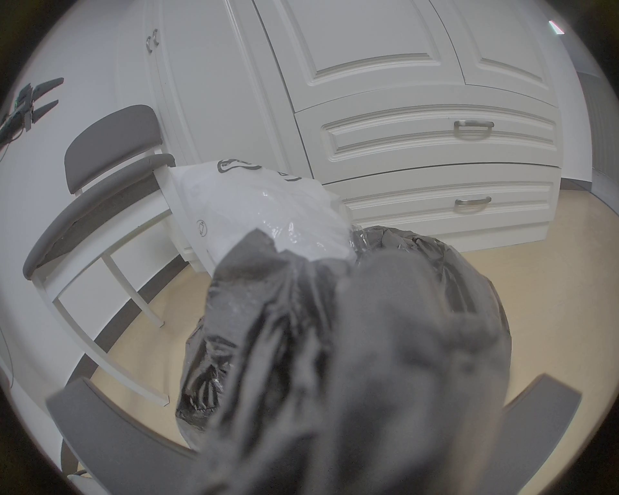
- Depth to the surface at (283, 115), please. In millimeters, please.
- 326 mm
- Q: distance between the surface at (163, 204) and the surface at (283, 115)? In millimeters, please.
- 316 mm
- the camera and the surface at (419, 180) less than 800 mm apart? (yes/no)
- Yes
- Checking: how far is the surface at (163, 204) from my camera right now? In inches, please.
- 8.5 in
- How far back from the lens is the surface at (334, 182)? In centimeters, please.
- 39.2 cm
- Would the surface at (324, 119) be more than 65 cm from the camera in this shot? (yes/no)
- No
